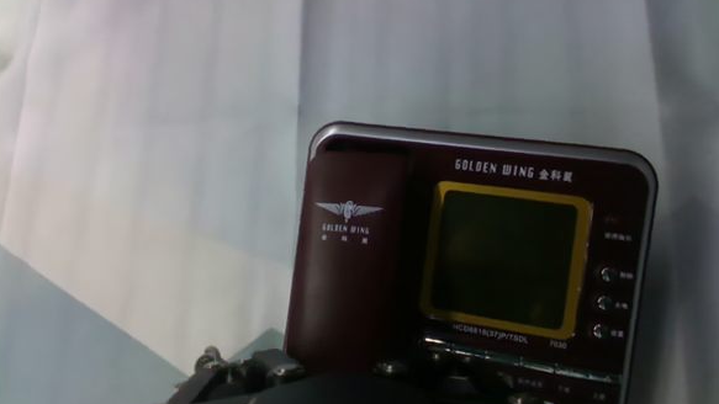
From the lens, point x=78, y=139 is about 384 mm away.
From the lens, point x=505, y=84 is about 346 mm away.
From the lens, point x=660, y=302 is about 303 mm away.
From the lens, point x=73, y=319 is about 353 mm away.
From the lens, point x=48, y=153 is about 386 mm away.
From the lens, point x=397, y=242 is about 263 mm away.
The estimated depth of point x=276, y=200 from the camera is 351 mm.
